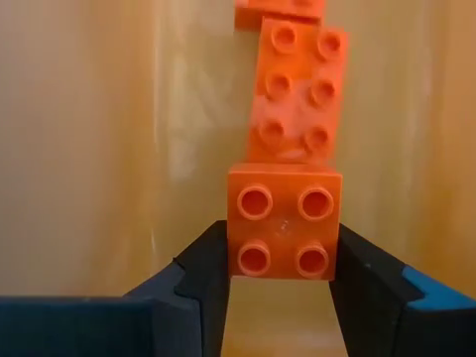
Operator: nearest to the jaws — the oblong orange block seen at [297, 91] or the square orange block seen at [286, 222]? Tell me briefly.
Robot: closer: the square orange block
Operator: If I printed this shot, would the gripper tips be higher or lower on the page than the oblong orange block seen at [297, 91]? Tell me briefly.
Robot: The gripper tips are lower in the shot.
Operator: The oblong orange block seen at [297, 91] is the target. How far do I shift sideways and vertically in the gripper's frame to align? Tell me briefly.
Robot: Move the gripper 0.4 cm right and 4.7 cm up.
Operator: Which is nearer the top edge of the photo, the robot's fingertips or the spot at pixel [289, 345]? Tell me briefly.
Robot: The robot's fingertips are nearer the top of the photo than the spot at pixel [289, 345].
